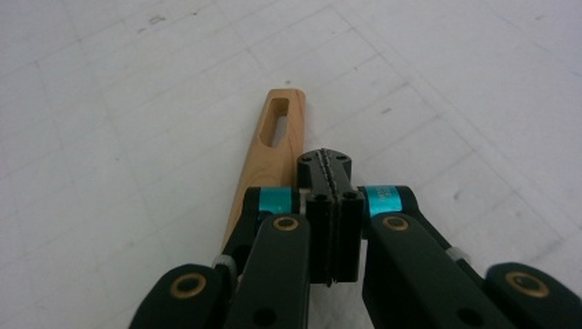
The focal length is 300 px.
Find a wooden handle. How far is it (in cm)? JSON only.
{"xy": [269, 167], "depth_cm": 9.3}
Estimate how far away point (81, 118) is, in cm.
13.5
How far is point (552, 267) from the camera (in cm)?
9.5
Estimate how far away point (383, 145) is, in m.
0.12
